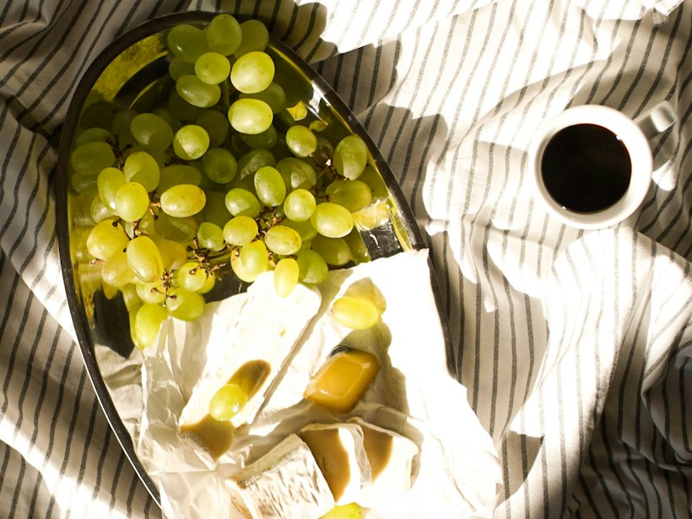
**Question:** How wide must the gripper open to fit around the bunch of green grapes, in centimetres?
**Answer:** 14.8cm

**Question:** Next: overall length of the soft cheese with white rind located at (252, 343). (in centimetres)
**Answer:** 10.9cm

**Question:** need width of the white coffee cup
(in centimetres)
**Answer:** 7.3cm

**Question:** From the camera, how far is the brie cheese wedge located at (282, 491), in centimetres?
**Answer:** 66.2cm

